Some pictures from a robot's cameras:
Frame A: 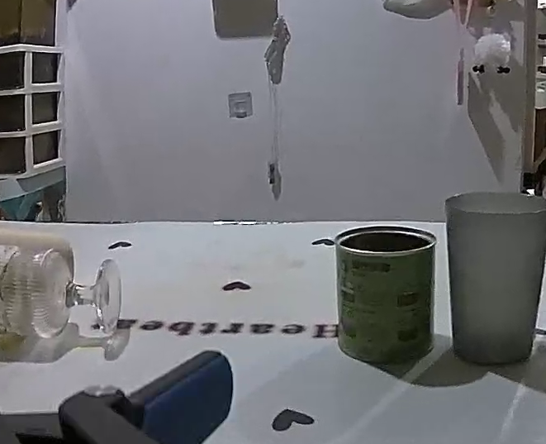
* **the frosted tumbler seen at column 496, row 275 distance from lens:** 38 cm
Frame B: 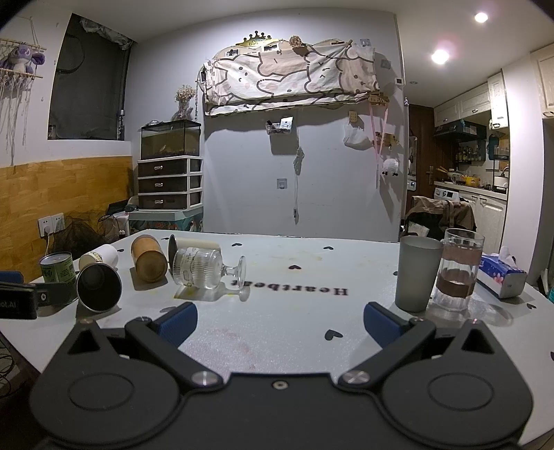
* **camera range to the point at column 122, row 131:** 138 cm
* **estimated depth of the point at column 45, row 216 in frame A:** 142 cm
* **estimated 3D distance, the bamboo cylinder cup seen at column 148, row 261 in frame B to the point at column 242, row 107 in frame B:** 109 cm
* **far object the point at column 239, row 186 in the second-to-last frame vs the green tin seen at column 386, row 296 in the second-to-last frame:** the point at column 239, row 186 in the second-to-last frame
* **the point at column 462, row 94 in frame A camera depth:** 131 cm
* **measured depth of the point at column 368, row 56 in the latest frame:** 104 cm
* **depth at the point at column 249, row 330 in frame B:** 34 cm
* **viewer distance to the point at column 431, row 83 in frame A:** 132 cm
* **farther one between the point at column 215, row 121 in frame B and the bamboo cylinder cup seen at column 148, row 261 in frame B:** the point at column 215, row 121 in frame B
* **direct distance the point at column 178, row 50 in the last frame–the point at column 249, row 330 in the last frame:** 172 cm
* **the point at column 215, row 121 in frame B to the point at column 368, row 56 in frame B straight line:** 92 cm
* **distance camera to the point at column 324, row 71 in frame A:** 135 cm
